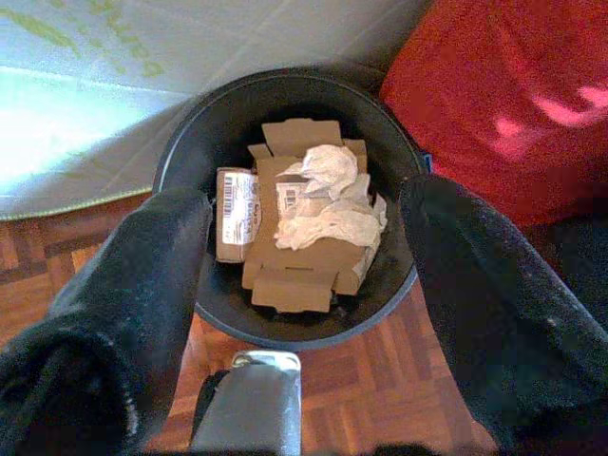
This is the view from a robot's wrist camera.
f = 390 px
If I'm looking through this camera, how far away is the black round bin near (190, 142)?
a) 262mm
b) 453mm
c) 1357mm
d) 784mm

b

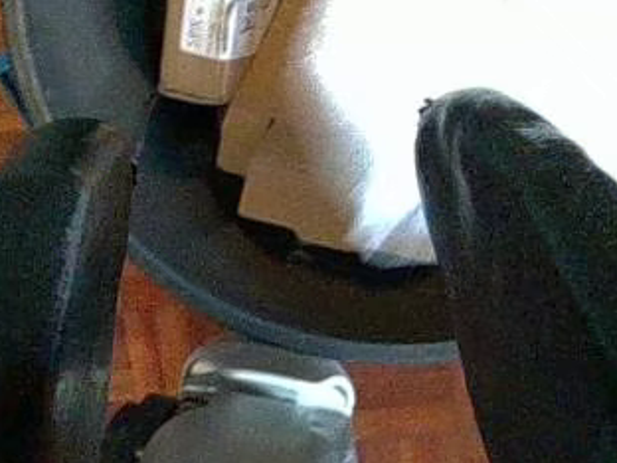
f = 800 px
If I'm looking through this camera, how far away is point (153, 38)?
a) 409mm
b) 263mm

a

